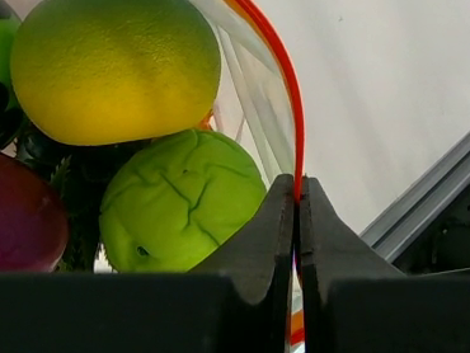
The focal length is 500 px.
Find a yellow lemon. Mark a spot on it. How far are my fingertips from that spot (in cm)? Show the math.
Where the fingertips would meet: at (300, 188), depth ≈ 14.9 cm
Yellow lemon: at (117, 62), depth ≈ 16.9 cm
Forward = object depth - fingertip depth = 16.9 - 14.9 = 2.0 cm
Right of the fingertips ≈ -6.3 cm
Down from the fingertips ≈ -4.0 cm
Total distance = sqrt(forward^2 + right^2 + down^2) = sqrt(2.0^2 + (-6.3)^2 + (-4.0)^2) = 7.7 cm
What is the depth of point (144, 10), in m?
0.179
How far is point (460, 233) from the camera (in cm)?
50.9
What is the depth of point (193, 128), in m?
0.201
